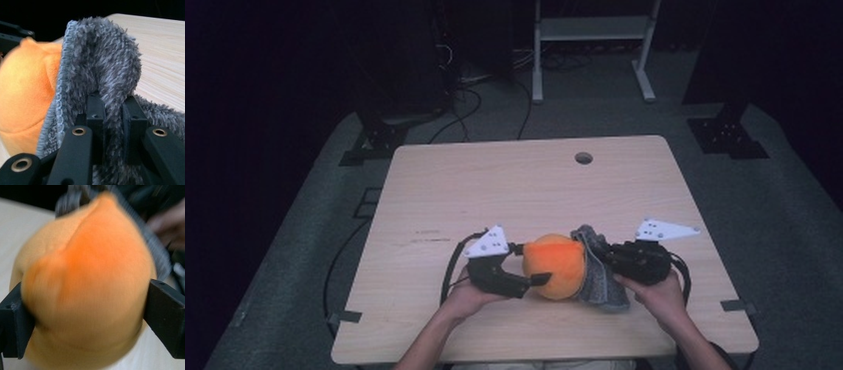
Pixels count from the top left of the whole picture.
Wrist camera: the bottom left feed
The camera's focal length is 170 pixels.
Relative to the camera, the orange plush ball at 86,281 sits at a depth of 7.1 centimetres.
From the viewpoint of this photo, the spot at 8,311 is 6.4 centimetres away.
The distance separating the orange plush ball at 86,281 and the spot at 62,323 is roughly 2.1 centimetres.
